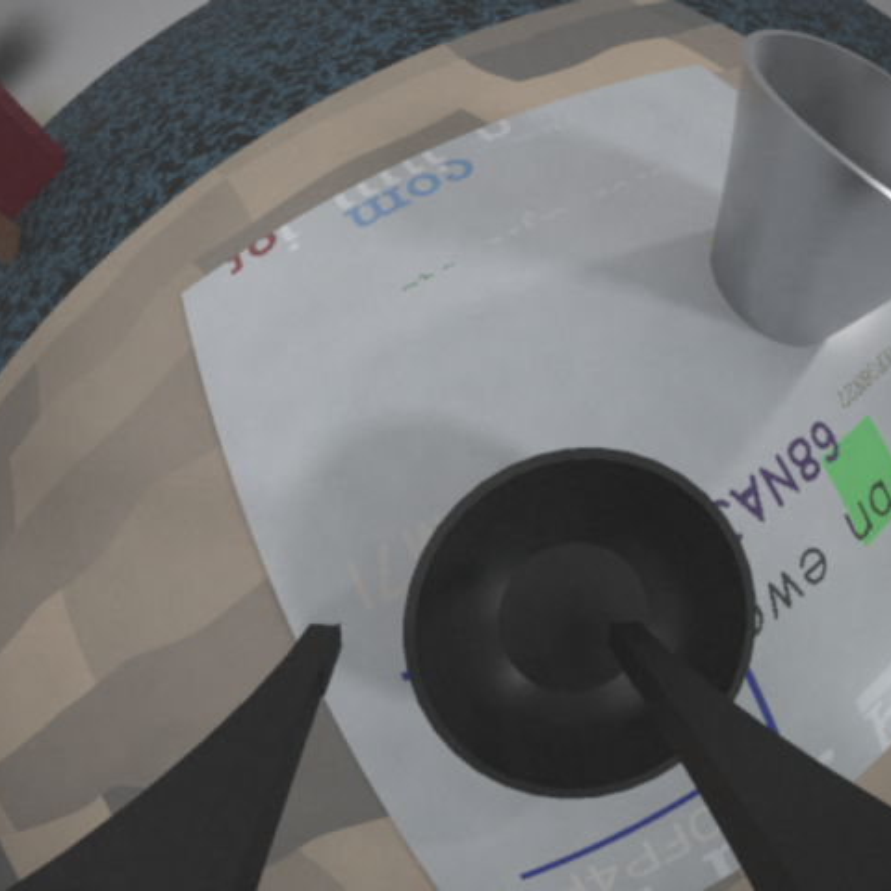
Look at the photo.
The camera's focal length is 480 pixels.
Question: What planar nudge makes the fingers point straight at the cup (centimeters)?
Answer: 8.8 centimetres right and 10.2 centimetres up

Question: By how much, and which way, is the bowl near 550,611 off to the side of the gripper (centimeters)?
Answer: 2.5 centimetres right

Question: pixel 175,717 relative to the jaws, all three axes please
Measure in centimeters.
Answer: 11.4 centimetres left, 7.3 centimetres down and 4.1 centimetres forward

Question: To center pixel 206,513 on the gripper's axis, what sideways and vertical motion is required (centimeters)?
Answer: 9.9 centimetres left and 0.6 centimetres up

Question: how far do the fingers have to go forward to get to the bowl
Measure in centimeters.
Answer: 3.4 centimetres

